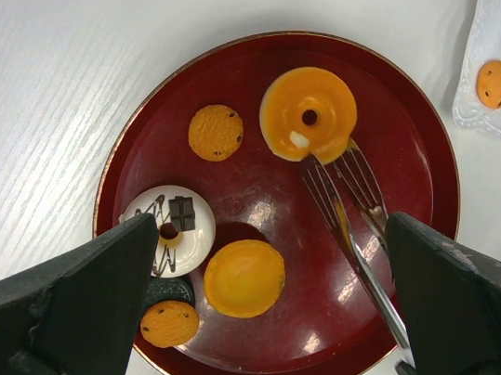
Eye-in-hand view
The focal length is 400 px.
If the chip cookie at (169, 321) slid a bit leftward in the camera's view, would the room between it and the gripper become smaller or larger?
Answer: Larger.
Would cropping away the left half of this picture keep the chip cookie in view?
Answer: No.
